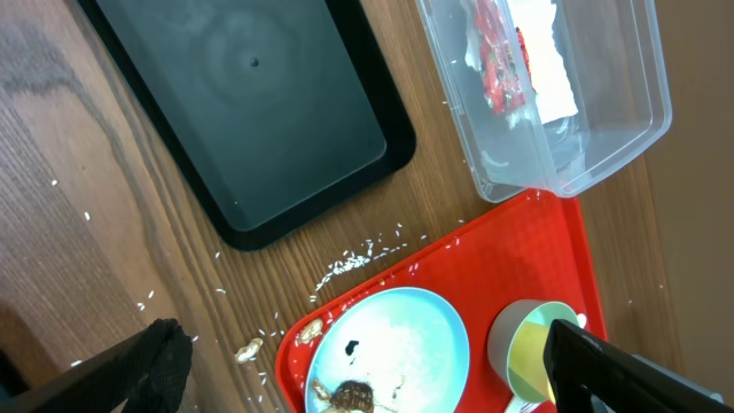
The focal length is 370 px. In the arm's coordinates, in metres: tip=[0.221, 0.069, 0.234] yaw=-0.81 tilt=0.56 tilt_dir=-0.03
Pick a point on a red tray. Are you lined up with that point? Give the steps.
Red tray: pixel (513, 257)
Where the gripper would land: (247, 225)
Gap right in the picture: about 0.307 m
Gap up in the picture: about -0.052 m
Picture right, in the arm's axes = (cos(yaw), sin(yaw)) = (cos(-0.81), sin(-0.81)) = (0.689, -0.724)
Picture up, in the arm's axes = (-sin(yaw), cos(yaw)) = (0.724, 0.689)
Move = gap right * picture right + gap up * picture up = 0.307 * (0.689, -0.724) + (-0.052) * (0.724, 0.689) = (0.174, -0.258) m
New position = tip + move = (0.221, 0.069) + (0.174, -0.258) = (0.395, -0.189) m
Length of the move = sqrt(0.174^2 + (-0.258)^2) = 0.311 m
Lined up (within 0.02 m)? 0.311 >= 0.02, so no
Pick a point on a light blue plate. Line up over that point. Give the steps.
Light blue plate: pixel (404, 322)
Where the gripper would land: (247, 225)
Gap right in the picture: about 0.153 m
Gap up in the picture: about -0.107 m
Picture right, in the arm's axes = (cos(yaw), sin(yaw)) = (cos(-0.81), sin(-0.81)) = (0.689, -0.724)
Picture up, in the arm's axes = (-sin(yaw), cos(yaw)) = (0.724, 0.689)
Move = gap right * picture right + gap up * picture up = 0.153 * (0.689, -0.724) + (-0.107) * (0.724, 0.689) = (0.028, -0.184) m
New position = tip + move = (0.221, 0.069) + (0.028, -0.184) = (0.249, -0.115) m
Length of the move = sqrt(0.028^2 + (-0.184)^2) = 0.186 m
Lined up already (within 0.02 m)? 0.186 >= 0.02, so no
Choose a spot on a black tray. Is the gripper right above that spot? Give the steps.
Black tray: pixel (258, 78)
Where the gripper would land: (247, 225)
Gap right in the picture: about 0.010 m
Gap up in the picture: about 0.125 m
Picture right, in the arm's axes = (cos(yaw), sin(yaw)) = (cos(-0.81), sin(-0.81)) = (0.689, -0.724)
Picture up, in the arm's axes = (-sin(yaw), cos(yaw)) = (0.724, 0.689)
Move = gap right * picture right + gap up * picture up = 0.010 * (0.689, -0.724) + 0.125 * (0.724, 0.689) = (0.097, 0.079) m
New position = tip + move = (0.221, 0.069) + (0.097, 0.079) = (0.318, 0.148) m
Length of the move = sqrt(0.097^2 + 0.079^2) = 0.125 m
Lined up (within 0.02 m)? 0.125 >= 0.02, so no
